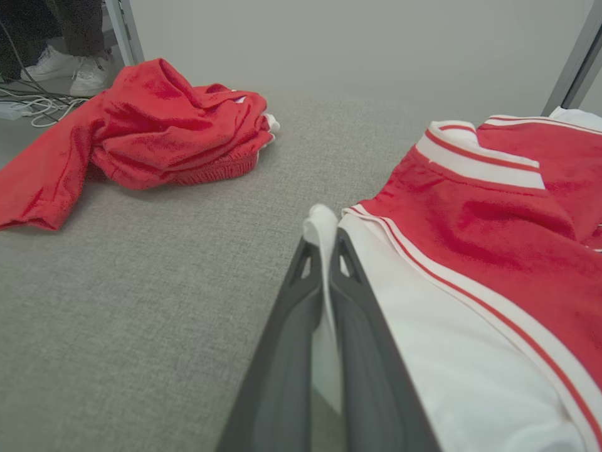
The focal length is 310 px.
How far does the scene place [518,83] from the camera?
559mm

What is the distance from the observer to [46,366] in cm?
15.2

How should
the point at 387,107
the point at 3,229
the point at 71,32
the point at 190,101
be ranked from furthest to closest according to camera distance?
the point at 71,32 → the point at 387,107 → the point at 190,101 → the point at 3,229

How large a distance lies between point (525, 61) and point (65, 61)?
1.803 meters

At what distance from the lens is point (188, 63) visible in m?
0.782

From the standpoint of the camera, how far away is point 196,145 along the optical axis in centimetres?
20.3

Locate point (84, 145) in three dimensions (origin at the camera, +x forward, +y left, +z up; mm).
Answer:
(224, 149, 56)

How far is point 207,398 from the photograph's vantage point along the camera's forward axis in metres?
0.140

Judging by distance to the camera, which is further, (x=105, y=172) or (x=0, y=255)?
(x=105, y=172)

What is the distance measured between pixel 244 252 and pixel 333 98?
27.4 centimetres

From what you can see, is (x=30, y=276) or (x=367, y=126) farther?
(x=367, y=126)

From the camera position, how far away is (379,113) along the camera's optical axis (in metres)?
0.344

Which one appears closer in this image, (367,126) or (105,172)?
(105,172)

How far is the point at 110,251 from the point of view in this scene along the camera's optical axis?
0.198 m

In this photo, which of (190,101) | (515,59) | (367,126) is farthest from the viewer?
(515,59)

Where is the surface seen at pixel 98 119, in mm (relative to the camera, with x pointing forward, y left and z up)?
(217, 137, 72)

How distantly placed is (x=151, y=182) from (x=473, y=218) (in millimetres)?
205

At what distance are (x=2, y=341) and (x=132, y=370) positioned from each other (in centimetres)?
7.2

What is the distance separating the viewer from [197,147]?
0.204 metres

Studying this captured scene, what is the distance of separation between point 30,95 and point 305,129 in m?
1.565

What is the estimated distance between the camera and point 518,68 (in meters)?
0.542

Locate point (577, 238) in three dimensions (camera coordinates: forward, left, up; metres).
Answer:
(0.160, -0.161, -0.007)

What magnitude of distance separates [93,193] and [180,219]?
0.081 meters
